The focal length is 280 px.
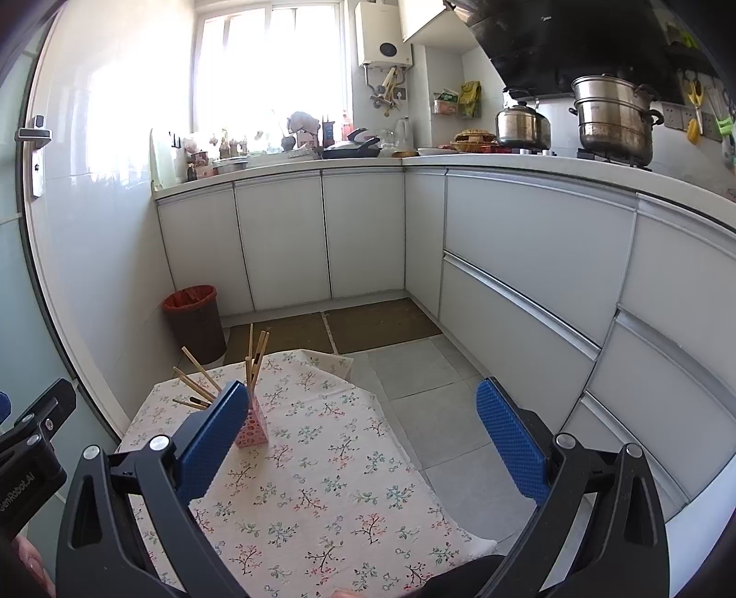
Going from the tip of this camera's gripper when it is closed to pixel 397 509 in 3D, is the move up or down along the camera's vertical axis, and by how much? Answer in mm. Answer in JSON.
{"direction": "down", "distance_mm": 287}

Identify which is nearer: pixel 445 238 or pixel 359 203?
pixel 445 238

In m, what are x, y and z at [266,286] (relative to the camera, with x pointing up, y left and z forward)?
(0.088, 0.472, 1.330)

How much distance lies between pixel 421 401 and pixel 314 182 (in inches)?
39.53

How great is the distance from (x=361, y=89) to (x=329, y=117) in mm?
284

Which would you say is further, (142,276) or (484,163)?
(142,276)

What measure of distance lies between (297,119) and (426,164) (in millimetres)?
798

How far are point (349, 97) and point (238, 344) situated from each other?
1632 millimetres

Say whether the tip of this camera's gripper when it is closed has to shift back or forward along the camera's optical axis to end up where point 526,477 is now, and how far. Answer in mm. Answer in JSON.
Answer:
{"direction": "back", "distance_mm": 62}

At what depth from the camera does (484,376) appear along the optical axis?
978mm

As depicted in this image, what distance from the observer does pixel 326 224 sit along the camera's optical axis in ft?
4.185

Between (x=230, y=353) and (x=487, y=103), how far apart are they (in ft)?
6.232

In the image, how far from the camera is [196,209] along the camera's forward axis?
107.2 cm

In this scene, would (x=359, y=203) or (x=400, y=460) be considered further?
(x=359, y=203)

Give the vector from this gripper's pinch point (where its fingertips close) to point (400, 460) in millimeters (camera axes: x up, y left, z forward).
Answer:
(-240, -65, 317)

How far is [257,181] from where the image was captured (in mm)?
1104

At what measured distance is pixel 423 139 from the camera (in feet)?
4.925

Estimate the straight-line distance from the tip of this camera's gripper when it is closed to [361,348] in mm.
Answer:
1082

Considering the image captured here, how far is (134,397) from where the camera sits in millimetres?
678

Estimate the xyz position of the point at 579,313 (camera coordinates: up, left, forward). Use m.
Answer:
(-0.021, -0.476, 0.491)

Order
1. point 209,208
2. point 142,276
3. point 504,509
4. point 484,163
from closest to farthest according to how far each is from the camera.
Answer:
point 504,509, point 484,163, point 142,276, point 209,208

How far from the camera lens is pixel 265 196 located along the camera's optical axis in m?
1.144

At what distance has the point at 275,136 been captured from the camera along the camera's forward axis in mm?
1533

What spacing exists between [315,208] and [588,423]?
4.216 feet

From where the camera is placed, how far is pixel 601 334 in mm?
431

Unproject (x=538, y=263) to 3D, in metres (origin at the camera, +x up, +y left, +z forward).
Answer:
(0.101, -0.434, 0.600)

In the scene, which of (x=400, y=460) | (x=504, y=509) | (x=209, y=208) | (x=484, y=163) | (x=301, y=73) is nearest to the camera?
(x=400, y=460)
